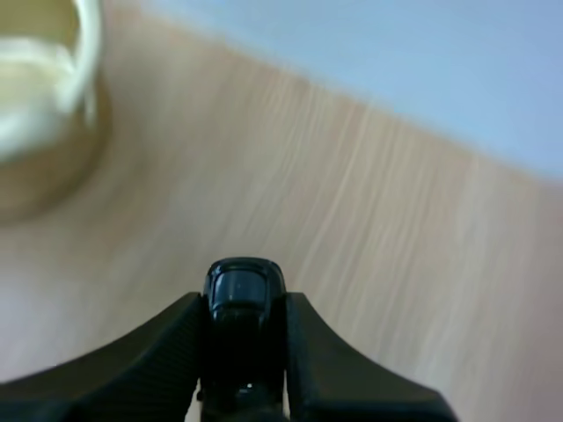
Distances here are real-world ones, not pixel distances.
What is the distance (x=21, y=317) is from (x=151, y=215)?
0.082 meters

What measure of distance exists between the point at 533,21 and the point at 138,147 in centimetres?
22.4

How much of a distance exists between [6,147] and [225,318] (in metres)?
0.093

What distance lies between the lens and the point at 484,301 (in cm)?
20.2

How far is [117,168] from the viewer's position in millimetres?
209

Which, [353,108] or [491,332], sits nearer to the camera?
[491,332]

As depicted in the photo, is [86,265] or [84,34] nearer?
[84,34]

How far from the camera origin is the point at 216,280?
113 millimetres

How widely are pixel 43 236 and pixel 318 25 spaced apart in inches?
8.08

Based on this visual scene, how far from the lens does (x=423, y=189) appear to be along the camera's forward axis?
22.5 centimetres

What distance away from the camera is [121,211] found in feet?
0.654

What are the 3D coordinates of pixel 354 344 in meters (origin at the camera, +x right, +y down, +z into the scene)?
(0.038, 0.071, 0.185)

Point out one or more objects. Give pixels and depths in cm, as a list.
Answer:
- car [244,288]: 10.9 cm

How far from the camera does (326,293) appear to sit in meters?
0.194

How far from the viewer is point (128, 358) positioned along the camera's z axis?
0.068m

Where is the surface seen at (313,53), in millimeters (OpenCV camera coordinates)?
(20, -111, 232)

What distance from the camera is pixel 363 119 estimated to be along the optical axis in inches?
9.47

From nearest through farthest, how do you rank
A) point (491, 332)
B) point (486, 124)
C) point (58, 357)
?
point (58, 357), point (491, 332), point (486, 124)
